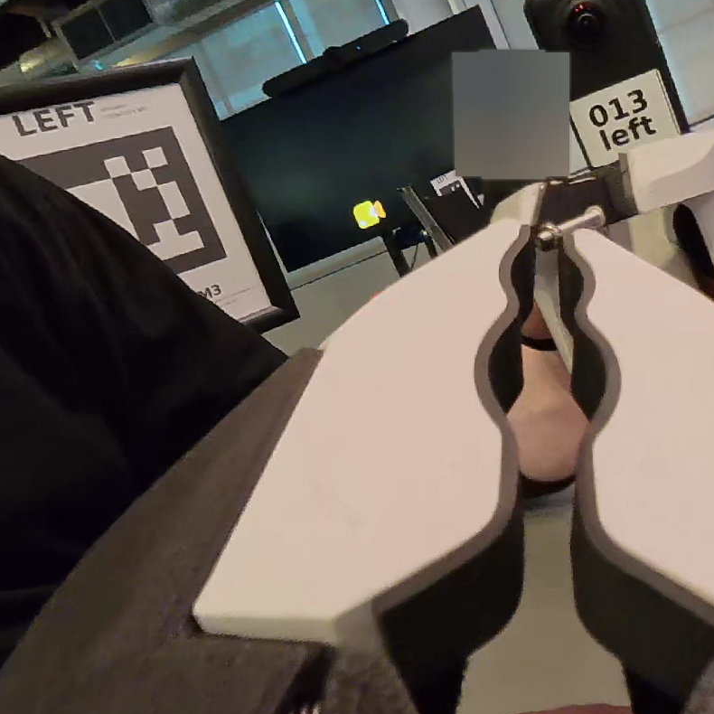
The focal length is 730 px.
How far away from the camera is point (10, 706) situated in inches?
2.79

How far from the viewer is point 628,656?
7.4 cm

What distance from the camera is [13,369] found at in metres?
0.390

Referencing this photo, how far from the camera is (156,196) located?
2.763ft

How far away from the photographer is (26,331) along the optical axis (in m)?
0.403
